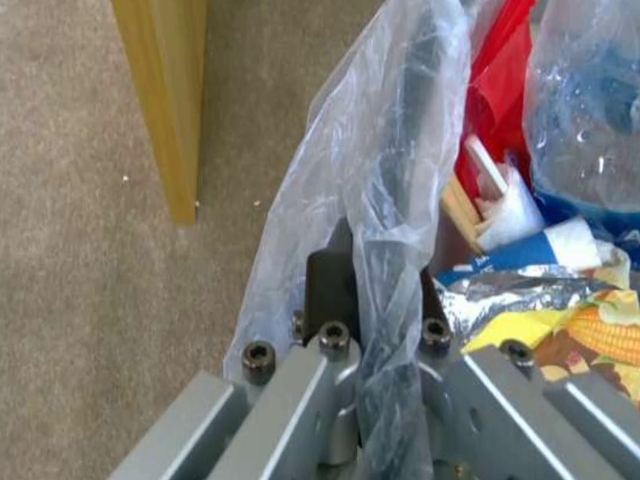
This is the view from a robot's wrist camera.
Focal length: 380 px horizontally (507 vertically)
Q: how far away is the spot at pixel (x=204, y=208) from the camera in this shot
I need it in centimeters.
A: 46.4 cm
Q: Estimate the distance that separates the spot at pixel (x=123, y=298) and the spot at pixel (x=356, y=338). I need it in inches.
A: 15.1 in
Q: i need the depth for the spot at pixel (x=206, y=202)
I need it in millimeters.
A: 467 mm
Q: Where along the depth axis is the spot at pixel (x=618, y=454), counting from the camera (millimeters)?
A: 69 mm
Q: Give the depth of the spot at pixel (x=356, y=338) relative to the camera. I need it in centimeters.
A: 10.2 cm
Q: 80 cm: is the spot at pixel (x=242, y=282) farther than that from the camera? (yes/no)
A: no
